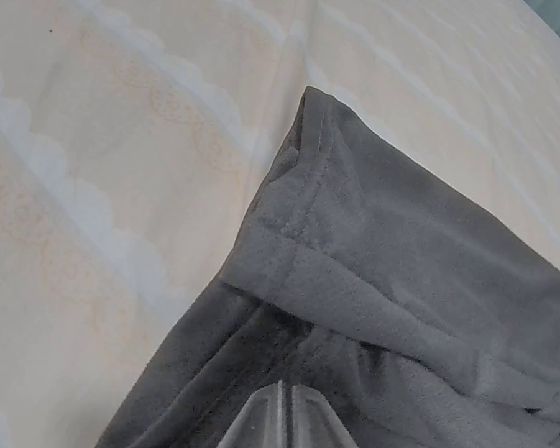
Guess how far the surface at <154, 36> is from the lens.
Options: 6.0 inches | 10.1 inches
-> 6.0 inches
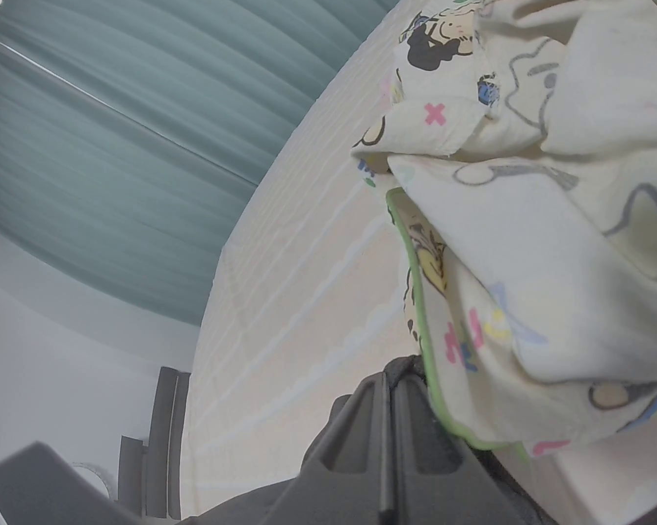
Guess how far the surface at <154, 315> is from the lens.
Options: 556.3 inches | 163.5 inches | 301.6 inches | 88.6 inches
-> 88.6 inches
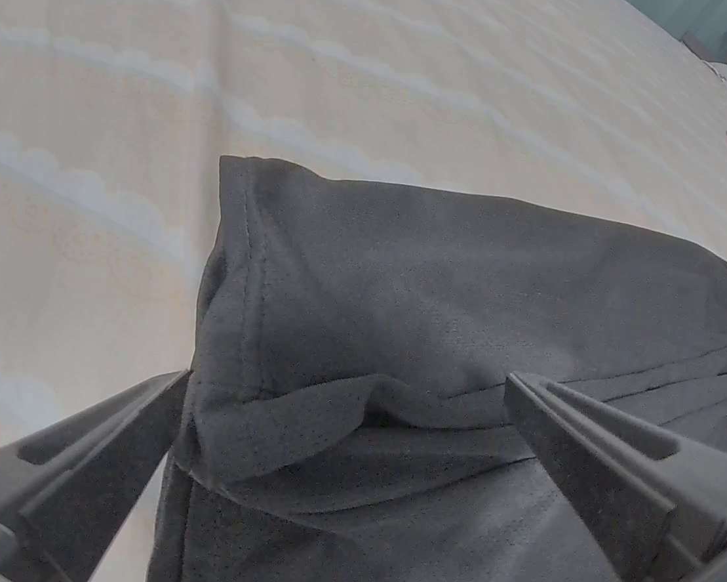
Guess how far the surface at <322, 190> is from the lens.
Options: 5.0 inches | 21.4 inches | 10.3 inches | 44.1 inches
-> 5.0 inches
